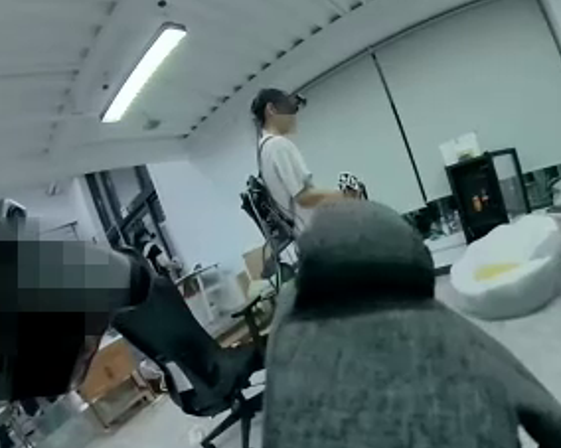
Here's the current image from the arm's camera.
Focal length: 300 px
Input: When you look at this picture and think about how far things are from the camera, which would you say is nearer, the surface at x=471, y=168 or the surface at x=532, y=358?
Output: The surface at x=532, y=358.
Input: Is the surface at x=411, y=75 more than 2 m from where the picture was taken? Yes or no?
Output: Yes.
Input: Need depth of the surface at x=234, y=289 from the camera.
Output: 4.48 m.
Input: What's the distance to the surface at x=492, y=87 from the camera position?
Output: 2.22 m.
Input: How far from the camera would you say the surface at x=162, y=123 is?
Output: 3.75 m.
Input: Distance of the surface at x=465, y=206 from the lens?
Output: 2.15 m.
